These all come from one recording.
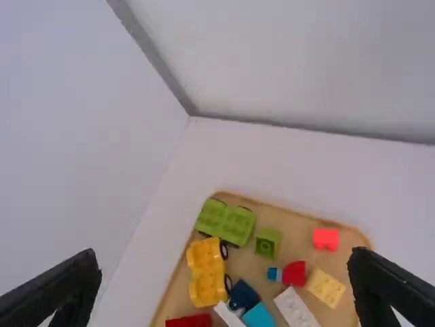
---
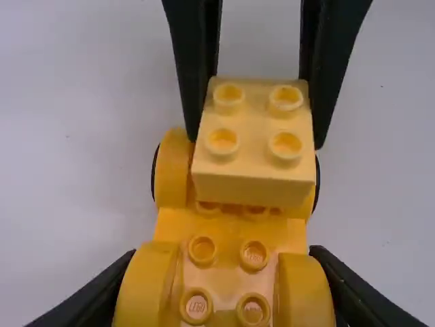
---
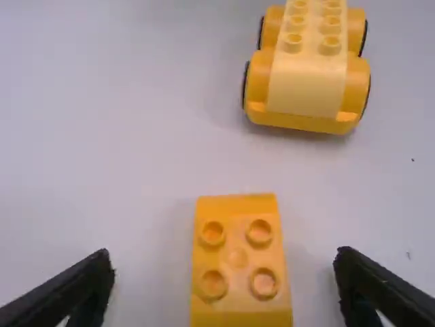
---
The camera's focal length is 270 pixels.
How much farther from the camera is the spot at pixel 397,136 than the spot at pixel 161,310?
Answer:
37mm
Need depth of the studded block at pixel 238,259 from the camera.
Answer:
88mm
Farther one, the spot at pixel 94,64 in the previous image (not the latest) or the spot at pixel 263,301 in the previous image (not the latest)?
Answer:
The spot at pixel 94,64 in the previous image (not the latest)
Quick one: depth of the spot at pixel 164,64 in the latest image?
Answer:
187mm
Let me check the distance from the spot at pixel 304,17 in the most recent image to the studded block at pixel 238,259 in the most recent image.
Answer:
118mm
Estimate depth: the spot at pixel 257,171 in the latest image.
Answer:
132mm
